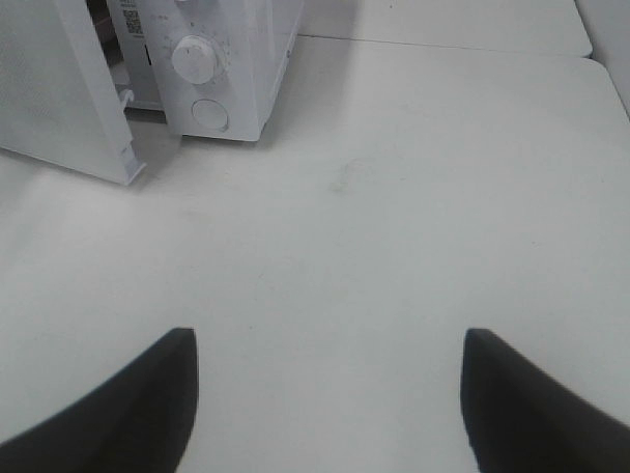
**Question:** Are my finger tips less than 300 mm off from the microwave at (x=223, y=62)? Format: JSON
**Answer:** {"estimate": false}

